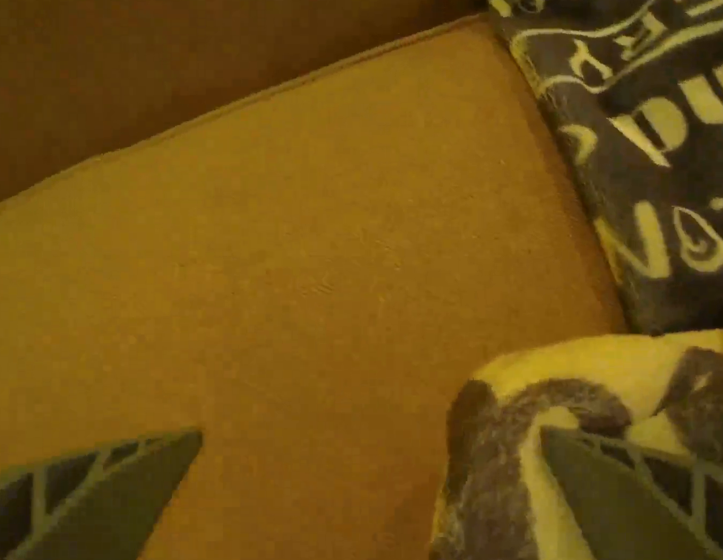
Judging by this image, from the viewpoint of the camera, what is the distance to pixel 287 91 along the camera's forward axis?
1.008 ft

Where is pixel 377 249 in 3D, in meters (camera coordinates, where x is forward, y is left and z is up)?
(0.245, -0.008, 0.014)

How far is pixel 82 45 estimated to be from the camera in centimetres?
28.6

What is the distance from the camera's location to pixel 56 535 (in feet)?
0.223

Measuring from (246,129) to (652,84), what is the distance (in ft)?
0.687

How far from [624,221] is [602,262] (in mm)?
24

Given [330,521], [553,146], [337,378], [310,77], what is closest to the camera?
[330,521]

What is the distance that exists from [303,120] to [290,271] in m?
0.091

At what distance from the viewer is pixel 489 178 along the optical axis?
0.249 m

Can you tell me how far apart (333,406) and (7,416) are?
0.172 m

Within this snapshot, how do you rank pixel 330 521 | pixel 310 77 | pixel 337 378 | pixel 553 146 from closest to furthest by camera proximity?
pixel 330 521 → pixel 337 378 → pixel 553 146 → pixel 310 77

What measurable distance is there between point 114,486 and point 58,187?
0.935 feet

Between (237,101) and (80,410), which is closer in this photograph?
(80,410)

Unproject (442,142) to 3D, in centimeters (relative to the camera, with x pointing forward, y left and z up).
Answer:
(26.1, -4.1, 7.0)

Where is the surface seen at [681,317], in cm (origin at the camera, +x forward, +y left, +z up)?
(19.5, -12.6, -1.4)

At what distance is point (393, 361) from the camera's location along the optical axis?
0.225 metres

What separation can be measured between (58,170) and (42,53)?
0.075m

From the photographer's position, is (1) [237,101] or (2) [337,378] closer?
(2) [337,378]

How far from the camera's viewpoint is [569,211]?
0.777 ft

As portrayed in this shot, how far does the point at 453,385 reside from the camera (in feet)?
0.712

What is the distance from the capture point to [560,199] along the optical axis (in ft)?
0.787

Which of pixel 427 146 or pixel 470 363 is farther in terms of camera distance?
pixel 427 146

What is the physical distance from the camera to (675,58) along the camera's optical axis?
0.743 ft
